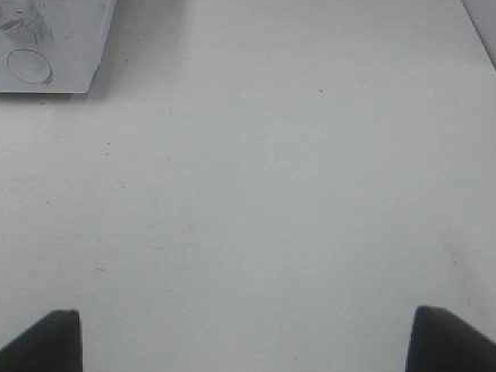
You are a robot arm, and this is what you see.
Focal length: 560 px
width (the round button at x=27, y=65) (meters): 0.036
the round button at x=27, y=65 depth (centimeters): 49.1
